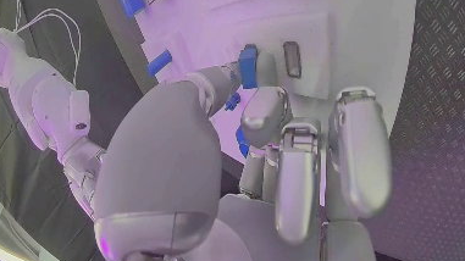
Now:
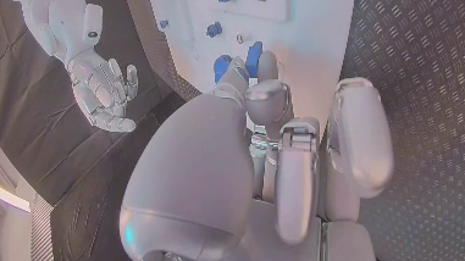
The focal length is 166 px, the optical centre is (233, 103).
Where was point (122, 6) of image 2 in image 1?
[123, 66]
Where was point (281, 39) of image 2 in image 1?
[318, 111]
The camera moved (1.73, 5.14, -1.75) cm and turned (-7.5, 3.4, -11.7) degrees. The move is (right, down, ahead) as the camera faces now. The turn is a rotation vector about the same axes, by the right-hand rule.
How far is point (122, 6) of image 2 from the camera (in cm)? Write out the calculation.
In image 1: (123, 66)
Lens distortion: too large to triangulate
Depth by eye ~ 95.0 cm
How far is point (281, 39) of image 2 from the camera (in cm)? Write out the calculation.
In image 1: (318, 111)
Lens distortion: too large to triangulate
Depth by eye ~ 15.0 cm
